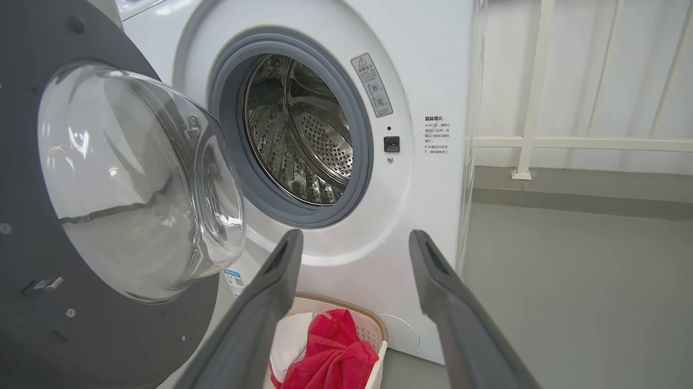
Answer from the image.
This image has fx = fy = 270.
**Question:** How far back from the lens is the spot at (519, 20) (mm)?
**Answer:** About 1037 millimeters from the camera.

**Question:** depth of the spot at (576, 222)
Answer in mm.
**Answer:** 923 millimeters.

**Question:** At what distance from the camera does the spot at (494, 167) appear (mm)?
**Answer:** Estimated at 1264 millimeters.

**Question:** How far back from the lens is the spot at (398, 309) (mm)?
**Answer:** It's about 486 millimeters away.

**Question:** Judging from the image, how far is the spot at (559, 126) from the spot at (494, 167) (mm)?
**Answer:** That's roughly 288 millimeters.

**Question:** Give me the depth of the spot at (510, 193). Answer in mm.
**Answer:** Close to 1066 millimeters.

